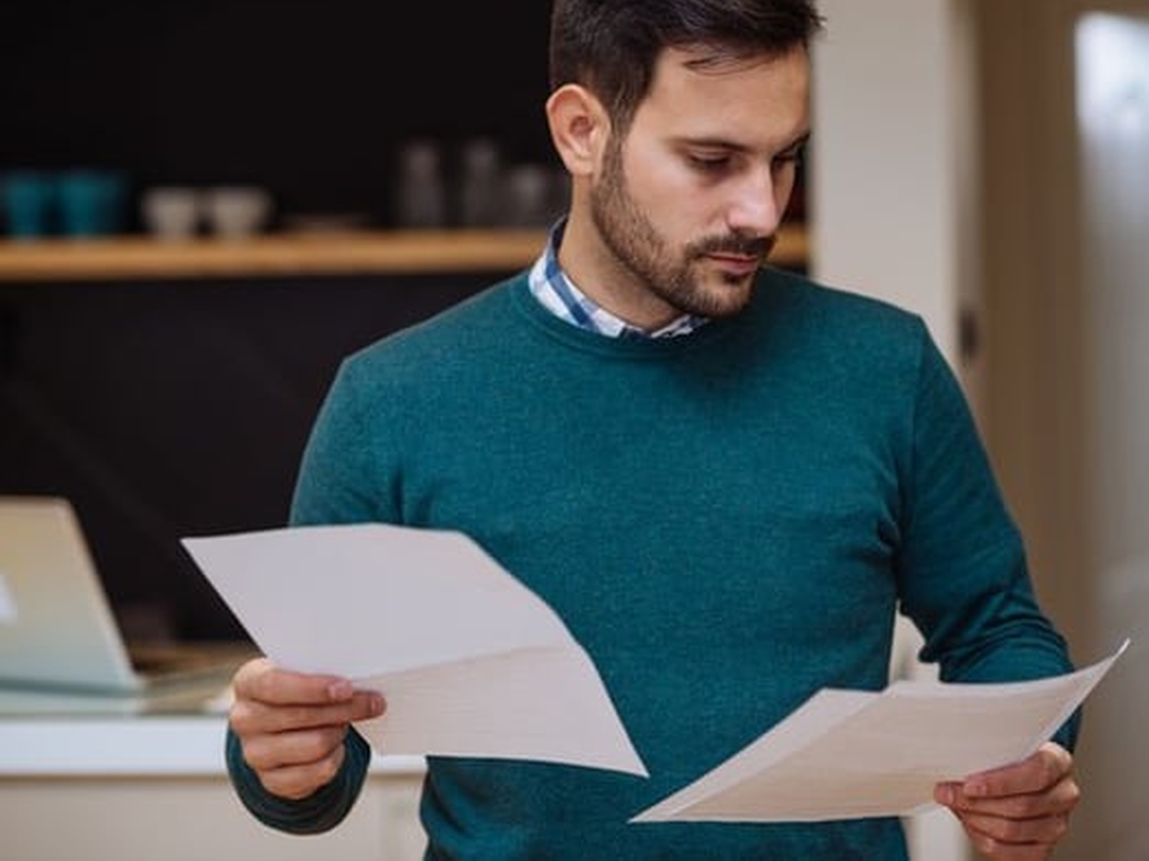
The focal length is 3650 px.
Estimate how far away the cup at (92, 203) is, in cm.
595.5
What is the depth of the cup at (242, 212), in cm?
590.1
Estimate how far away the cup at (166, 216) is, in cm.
591.7
